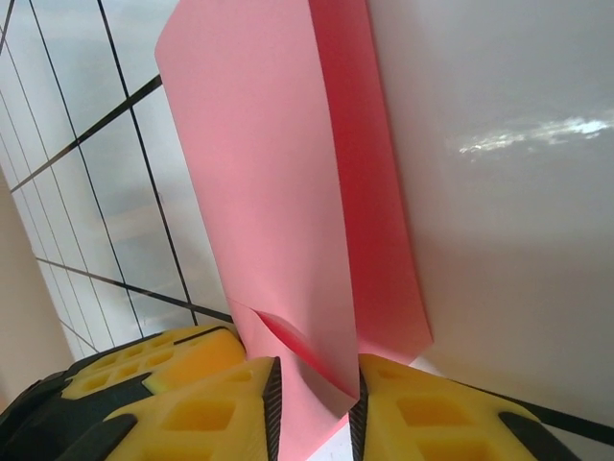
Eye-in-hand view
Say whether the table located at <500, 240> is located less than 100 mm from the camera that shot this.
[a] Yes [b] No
a
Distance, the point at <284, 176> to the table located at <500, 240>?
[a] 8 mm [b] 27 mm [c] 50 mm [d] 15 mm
c
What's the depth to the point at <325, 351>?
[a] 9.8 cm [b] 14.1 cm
a
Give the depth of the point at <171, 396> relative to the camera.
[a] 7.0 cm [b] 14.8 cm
a
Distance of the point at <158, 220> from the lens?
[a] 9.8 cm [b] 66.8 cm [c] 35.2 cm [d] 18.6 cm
d
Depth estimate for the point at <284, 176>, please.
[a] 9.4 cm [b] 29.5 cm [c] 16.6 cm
a
